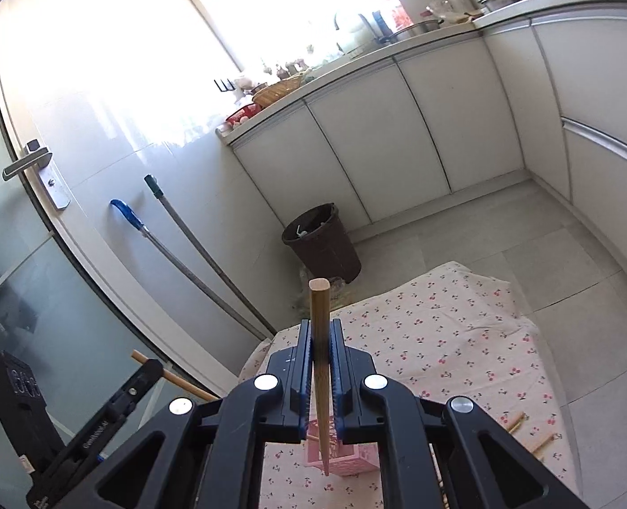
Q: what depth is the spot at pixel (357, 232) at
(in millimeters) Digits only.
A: 1321
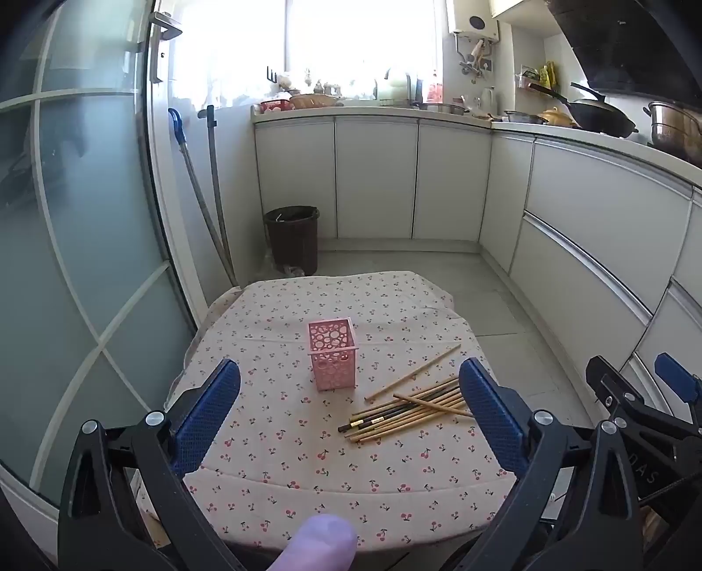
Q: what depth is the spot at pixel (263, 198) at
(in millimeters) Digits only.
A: 1322
